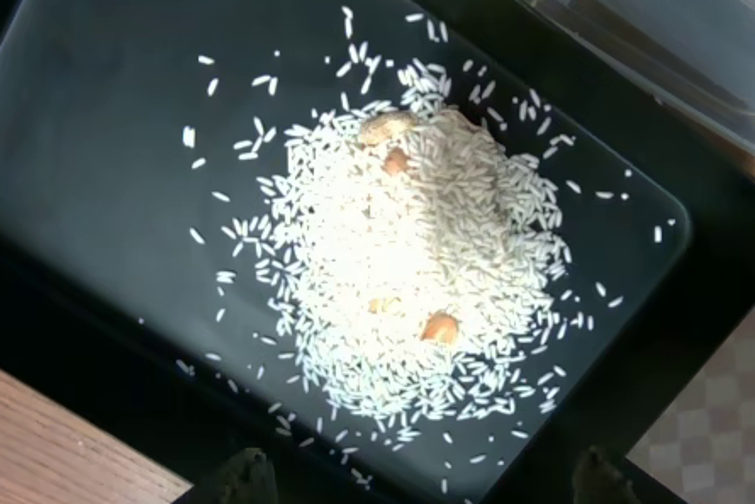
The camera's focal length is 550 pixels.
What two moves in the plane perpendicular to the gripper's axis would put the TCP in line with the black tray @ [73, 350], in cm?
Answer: Left 12.8 centimeters, down 4.0 centimeters.
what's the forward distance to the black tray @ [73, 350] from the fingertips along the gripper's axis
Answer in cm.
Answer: 10.0 centimeters.
